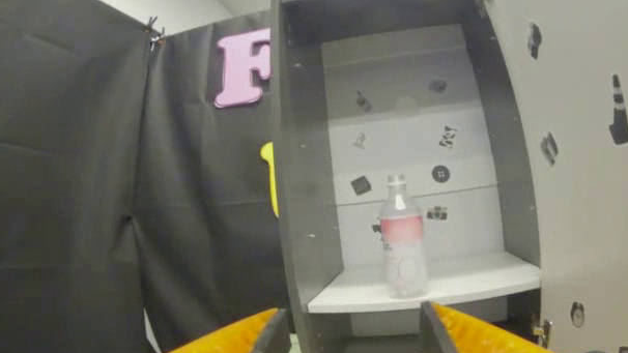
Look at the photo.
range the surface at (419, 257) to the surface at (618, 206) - 294 millimeters.
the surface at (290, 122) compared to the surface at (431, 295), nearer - The surface at (431, 295).
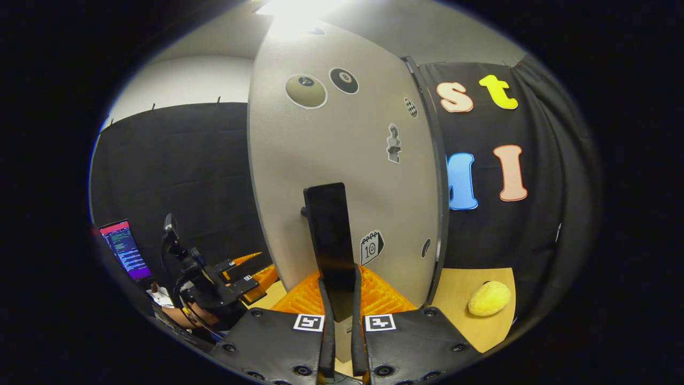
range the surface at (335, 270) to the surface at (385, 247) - 120 millimeters.
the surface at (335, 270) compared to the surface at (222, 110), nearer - The surface at (335, 270).
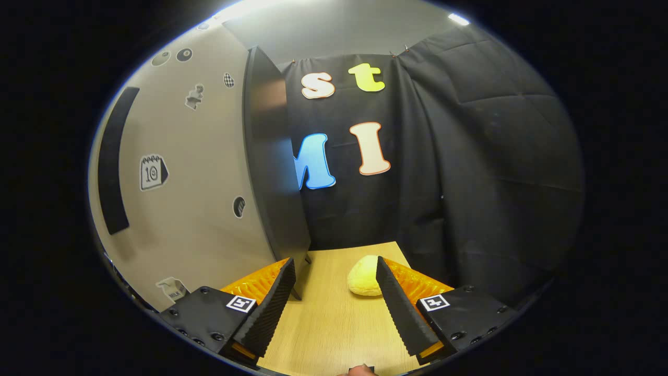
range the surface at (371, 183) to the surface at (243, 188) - 611 millimeters.
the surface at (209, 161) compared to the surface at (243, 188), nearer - The surface at (209, 161).
